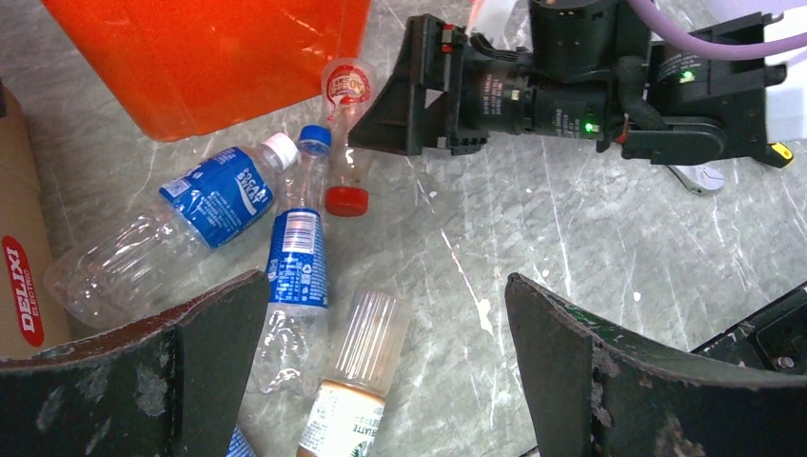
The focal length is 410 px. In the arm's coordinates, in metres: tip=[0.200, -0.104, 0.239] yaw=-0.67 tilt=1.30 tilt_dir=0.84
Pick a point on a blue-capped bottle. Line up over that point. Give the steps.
Blue-capped bottle: pixel (292, 345)
Where the gripper would land: (343, 347)
Offset right in the picture ≈ -0.038 m
Offset up in the picture ≈ 0.000 m
Picture right, in the arm's axes = (cos(yaw), sin(yaw)) = (cos(-0.67), sin(-0.67)) = (0.784, -0.621)
Picture up, in the arm's axes = (-sin(yaw), cos(yaw)) = (0.621, 0.784)
Move = offset right × picture right + offset up × picture up = -0.038 × (0.784, -0.621) + 0.000 × (0.621, 0.784) = (-0.030, 0.024) m
Goal = tip + move = (0.200, -0.104) + (-0.030, 0.024) = (0.170, -0.080) m
Distance to move = √((-0.030)² + 0.024²) = 0.038 m
Lined up already (within 0.02 m)? 0.038 ≥ 0.02, so no
